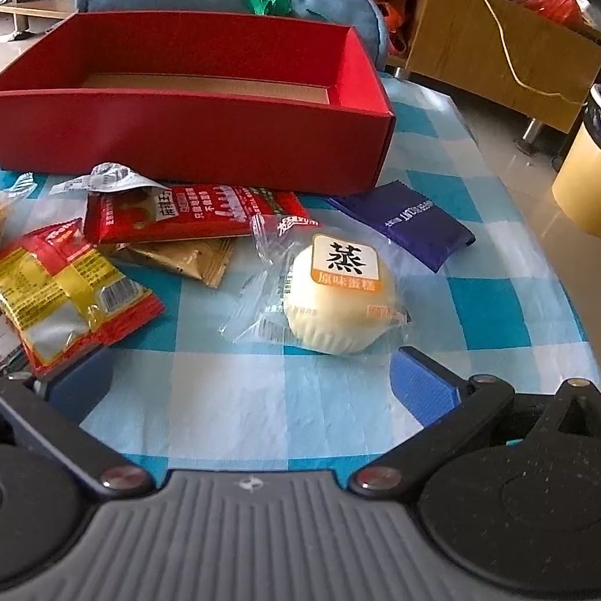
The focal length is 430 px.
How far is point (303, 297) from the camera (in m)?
0.205
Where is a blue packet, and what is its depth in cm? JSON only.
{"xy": [393, 210], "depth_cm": 26.4}
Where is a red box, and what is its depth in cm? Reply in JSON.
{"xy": [195, 97], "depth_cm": 24.9}
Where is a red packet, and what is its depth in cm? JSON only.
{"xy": [180, 213], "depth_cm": 25.9}
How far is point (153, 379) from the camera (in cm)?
21.2
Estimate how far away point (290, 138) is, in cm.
26.8
